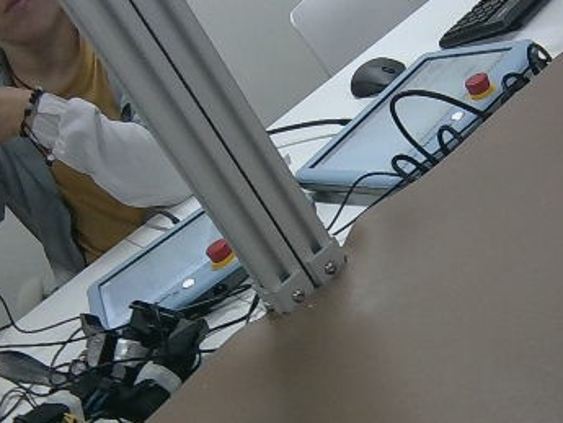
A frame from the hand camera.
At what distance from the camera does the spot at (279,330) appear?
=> 55.1 centimeters
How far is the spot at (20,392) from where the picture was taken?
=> 97.0 centimeters
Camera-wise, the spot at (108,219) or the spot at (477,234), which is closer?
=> The spot at (477,234)
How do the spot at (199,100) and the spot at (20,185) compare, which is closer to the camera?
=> The spot at (199,100)
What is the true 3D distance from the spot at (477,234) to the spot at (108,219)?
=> 100.6 centimeters
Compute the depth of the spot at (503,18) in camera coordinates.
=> 108.5 centimeters
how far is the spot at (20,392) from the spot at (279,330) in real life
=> 54.4 centimeters
